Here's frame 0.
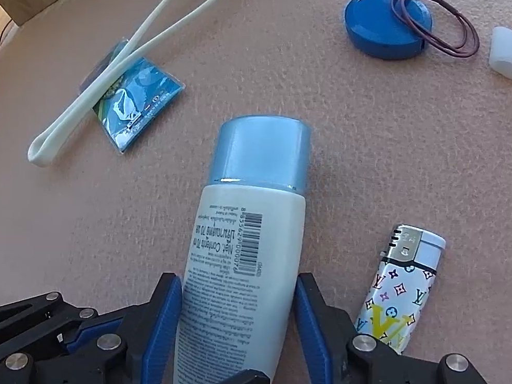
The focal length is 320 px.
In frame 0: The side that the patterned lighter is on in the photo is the right.
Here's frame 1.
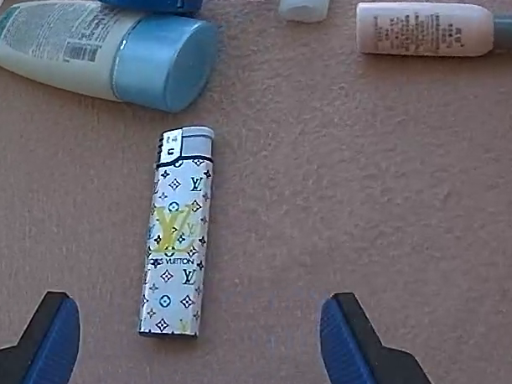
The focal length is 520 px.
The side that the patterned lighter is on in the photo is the left.
